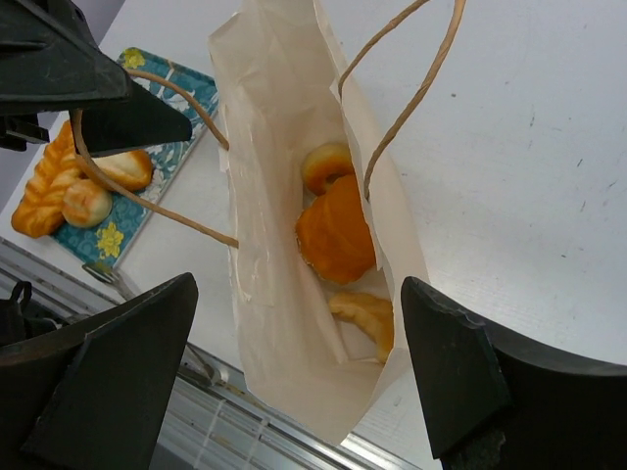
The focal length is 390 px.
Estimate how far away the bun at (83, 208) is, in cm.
63.9
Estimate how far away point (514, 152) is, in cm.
51.4
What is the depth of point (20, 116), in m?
0.217
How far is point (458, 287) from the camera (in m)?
0.487
